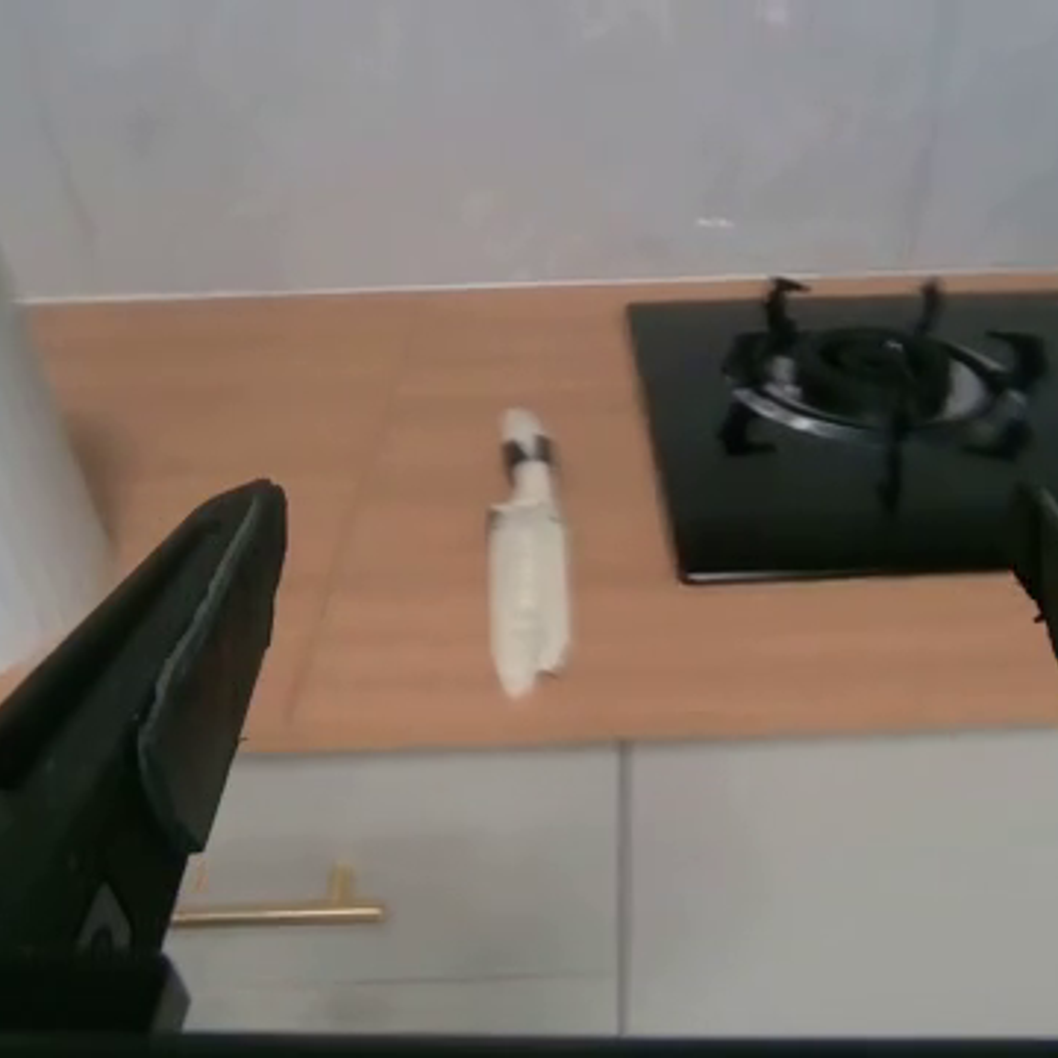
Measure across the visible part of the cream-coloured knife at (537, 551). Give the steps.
Physical size ≈ 4.0 cm
Edges: (492, 553), (565, 550)
Size in pixels = √((565 − 492)² + (553 − 550)²) = 73 px
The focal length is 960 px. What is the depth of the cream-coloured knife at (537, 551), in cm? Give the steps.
Depth = focal length × physical size ÷ size in pixels = 960 × 4.0 ÷ 73 = 52.6 cm
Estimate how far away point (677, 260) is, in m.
0.909
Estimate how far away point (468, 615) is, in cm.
49.9
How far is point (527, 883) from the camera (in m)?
0.541
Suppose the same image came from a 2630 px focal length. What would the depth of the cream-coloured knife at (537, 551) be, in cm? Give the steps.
Depth = focal length × physical size ÷ size in pixels = 2630 × 4.0 ÷ 73 = 144.1 cm
